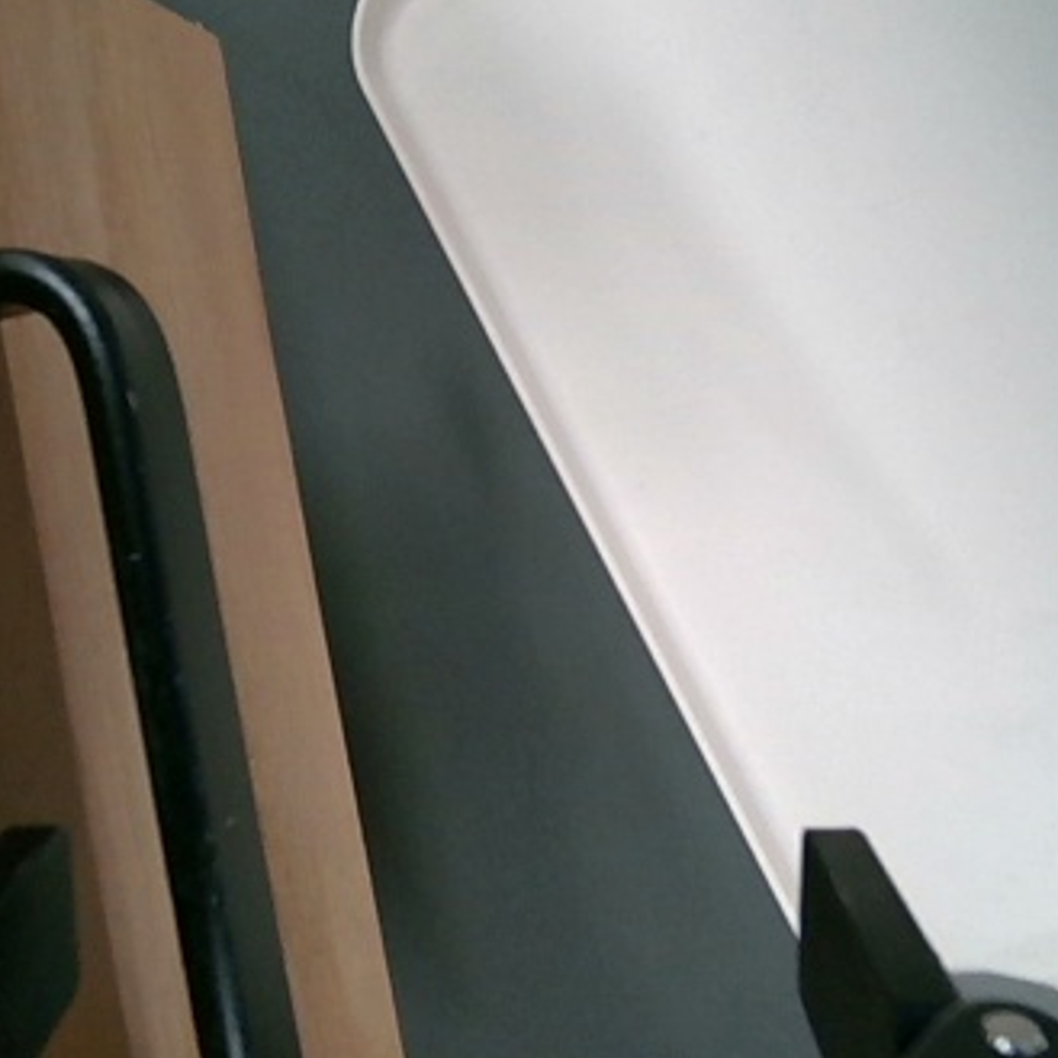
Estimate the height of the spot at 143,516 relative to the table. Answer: 26.1 centimeters
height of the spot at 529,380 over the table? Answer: 0.0 centimeters
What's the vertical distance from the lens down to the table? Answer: 38.1 centimeters
